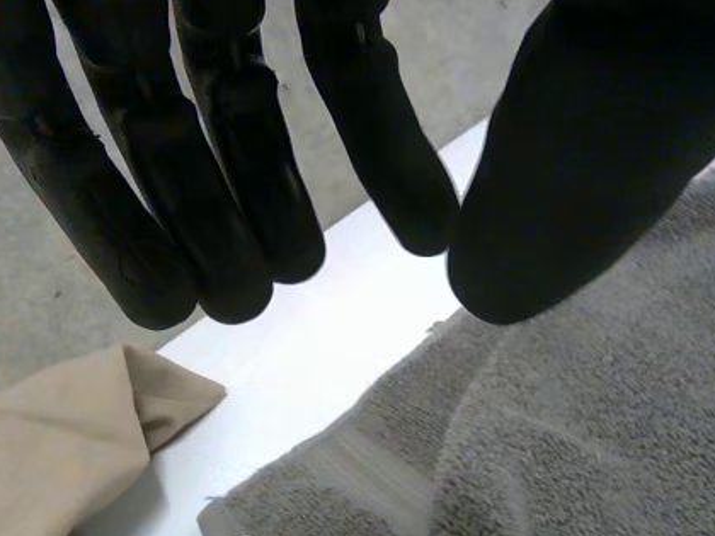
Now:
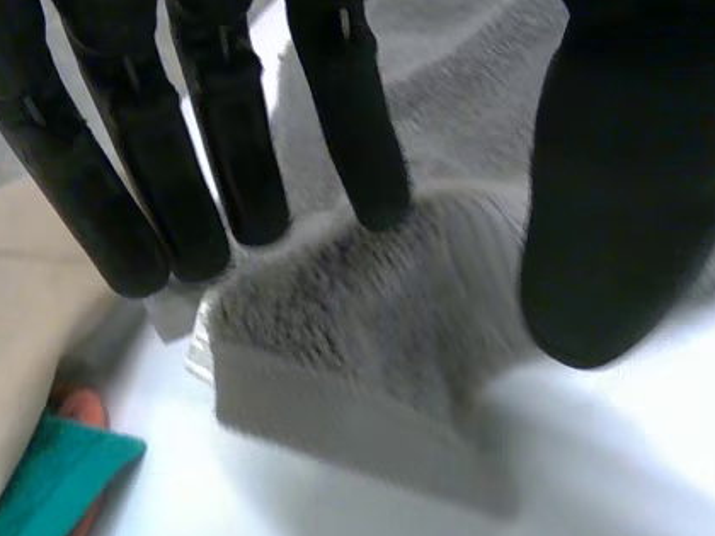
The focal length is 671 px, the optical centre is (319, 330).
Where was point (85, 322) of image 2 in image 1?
[104, 502]
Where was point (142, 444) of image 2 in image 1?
out of view
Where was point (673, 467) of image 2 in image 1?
out of view
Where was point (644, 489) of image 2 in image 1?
out of view
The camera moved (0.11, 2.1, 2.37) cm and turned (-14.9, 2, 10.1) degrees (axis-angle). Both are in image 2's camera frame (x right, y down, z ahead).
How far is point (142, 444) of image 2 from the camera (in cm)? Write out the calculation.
In image 1: out of view, so can't triangulate
Depth ≈ 30.5 cm
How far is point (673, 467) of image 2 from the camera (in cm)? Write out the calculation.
In image 1: out of view, so can't triangulate
Depth ≈ 16.5 cm
